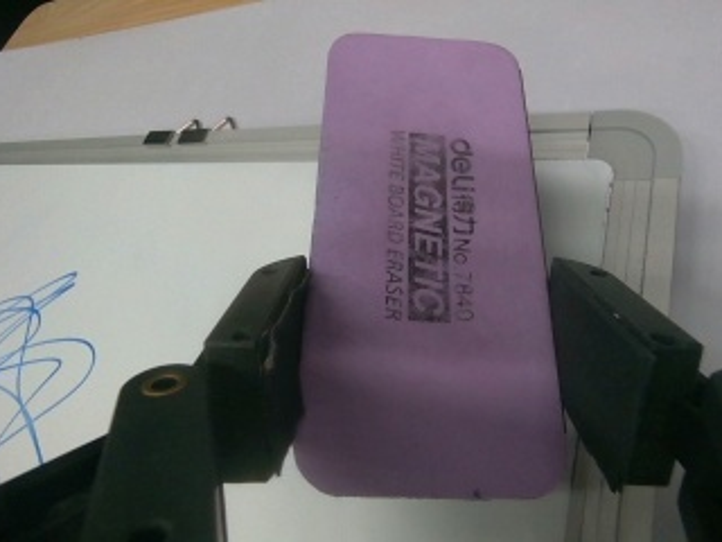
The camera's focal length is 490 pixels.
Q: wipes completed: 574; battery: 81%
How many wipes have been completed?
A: 574 wipes have been completed.
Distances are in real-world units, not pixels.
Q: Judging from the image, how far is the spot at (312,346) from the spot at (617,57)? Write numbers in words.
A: sixteen centimetres
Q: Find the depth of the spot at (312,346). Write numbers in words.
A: nine centimetres
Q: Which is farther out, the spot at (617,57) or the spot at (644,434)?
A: the spot at (617,57)
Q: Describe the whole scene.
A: Two dark gripper jaws hold a purple magnetic eraser above a whiteboard with a grey frame. Blue scribbles are on the left side of the board, and two small dark clips with metal ends sit on its far edge. A pale surface lies beyond the board, with a patch of brown in the top left corner.
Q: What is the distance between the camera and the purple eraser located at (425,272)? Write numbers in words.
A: nine centimetres
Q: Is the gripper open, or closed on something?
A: Closed on an object
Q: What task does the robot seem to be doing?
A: Wiping a whiteboard clean
